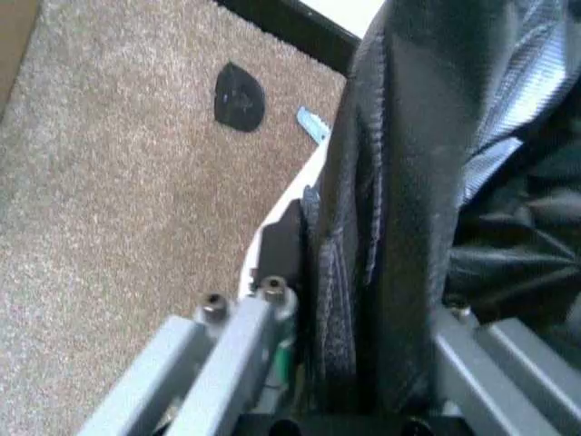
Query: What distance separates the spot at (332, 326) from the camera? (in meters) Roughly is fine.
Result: About 0.09 meters
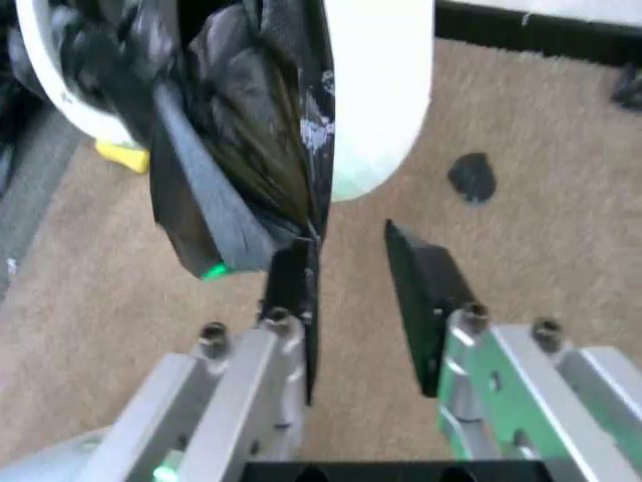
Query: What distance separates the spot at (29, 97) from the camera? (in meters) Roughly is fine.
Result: About 0.62 meters
